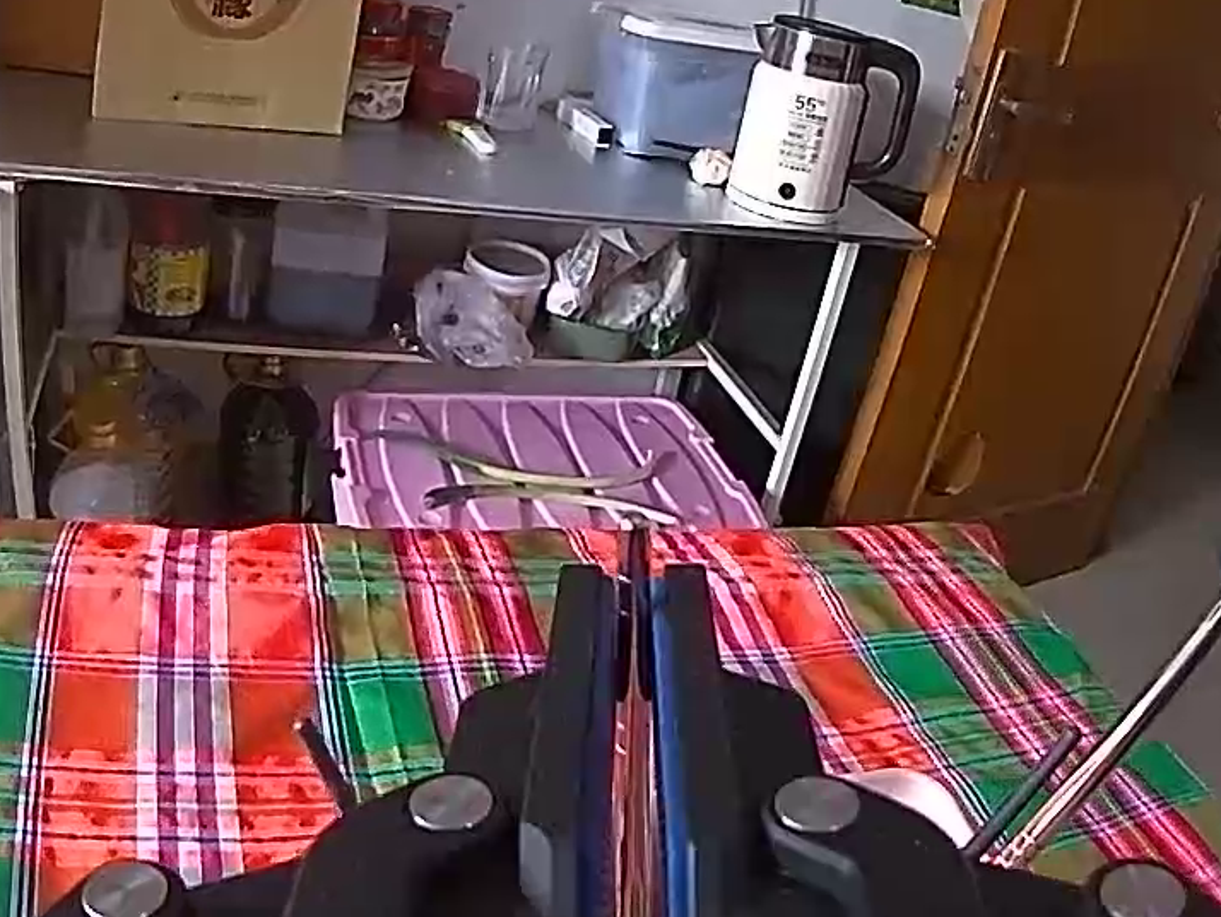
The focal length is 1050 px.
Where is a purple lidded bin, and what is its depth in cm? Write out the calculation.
Position in the image: (534, 462)
Edges: (333, 459), (725, 464)
Size in pixels = √((725 - 333)² + (464 - 459)²) = 392 px
True size ≈ 54.2 cm
Distance from the camera = focal length · true size / size in pixels = 1050 · 54.2 / 392 = 145.2 cm
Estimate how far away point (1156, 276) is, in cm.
169.5
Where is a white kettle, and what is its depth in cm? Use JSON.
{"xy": [816, 120], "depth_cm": 122.3}
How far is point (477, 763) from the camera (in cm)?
8.7
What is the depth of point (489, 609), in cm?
53.0
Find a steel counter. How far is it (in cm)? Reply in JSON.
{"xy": [397, 171], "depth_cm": 115.2}
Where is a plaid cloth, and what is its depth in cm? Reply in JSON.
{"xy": [4, 719], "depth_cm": 37.5}
